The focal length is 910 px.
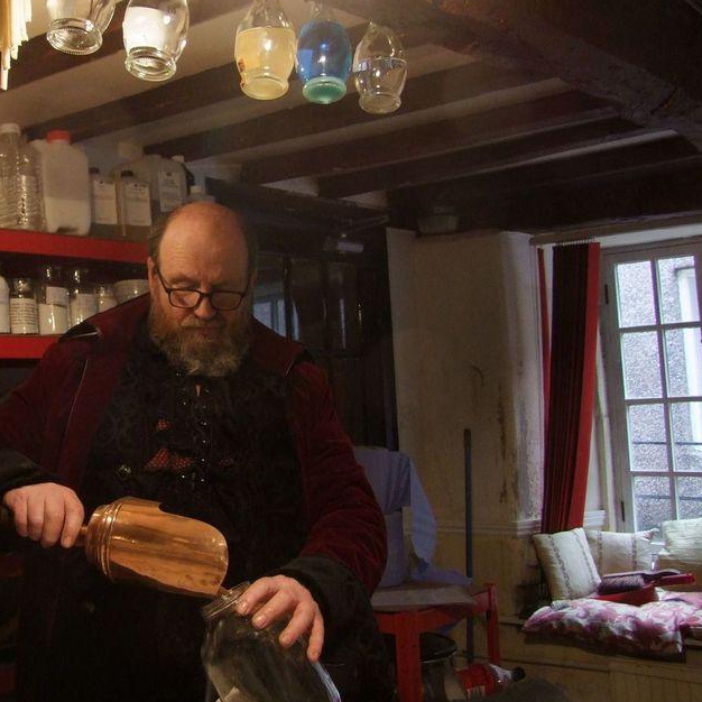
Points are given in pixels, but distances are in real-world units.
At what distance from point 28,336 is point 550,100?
1.67 meters

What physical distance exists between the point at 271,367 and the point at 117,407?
0.84 ft

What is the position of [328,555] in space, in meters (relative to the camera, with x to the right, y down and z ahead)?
(-0.03, 0.27, 1.20)

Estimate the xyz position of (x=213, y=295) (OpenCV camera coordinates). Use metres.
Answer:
(-0.22, -0.09, 1.45)

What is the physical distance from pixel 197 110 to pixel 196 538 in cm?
216

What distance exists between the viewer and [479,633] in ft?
12.6

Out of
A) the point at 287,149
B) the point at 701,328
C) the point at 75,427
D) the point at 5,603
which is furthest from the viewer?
the point at 701,328

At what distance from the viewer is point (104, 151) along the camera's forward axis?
3.00 metres

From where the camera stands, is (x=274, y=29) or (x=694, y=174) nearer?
(x=274, y=29)

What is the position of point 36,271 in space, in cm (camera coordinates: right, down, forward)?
(-88, -22, 255)

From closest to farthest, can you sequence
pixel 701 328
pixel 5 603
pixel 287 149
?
pixel 5 603
pixel 287 149
pixel 701 328

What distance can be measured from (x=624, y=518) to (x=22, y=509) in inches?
143

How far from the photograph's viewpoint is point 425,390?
4.14 meters

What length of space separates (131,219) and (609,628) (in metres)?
2.25

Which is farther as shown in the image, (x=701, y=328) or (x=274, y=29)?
(x=701, y=328)

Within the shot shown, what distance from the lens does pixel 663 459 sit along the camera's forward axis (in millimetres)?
4130

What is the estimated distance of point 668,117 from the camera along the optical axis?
2.05m

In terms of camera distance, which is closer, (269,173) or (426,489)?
(269,173)

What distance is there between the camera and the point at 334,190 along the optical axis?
3.76 meters

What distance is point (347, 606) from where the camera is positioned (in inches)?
43.6

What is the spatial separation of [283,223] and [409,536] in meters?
1.36

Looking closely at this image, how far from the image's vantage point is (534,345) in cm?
406

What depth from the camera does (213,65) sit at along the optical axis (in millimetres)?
2436
